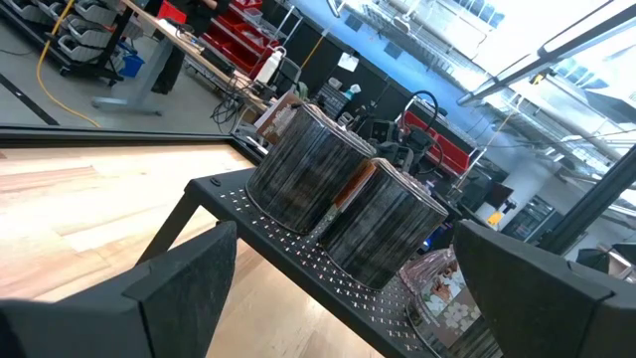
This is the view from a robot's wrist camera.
### Compute the lateral displacement of the metal holder at pixel (x=319, y=155) from the center of the fingertips. (in centimeters)
1.2 centimetres left to line up with the metal holder at pixel (x=319, y=155).

### Estimate the camera's range to the metal holder at pixel (x=319, y=155). (in centimeters)
I'd estimate 25.6 centimetres.

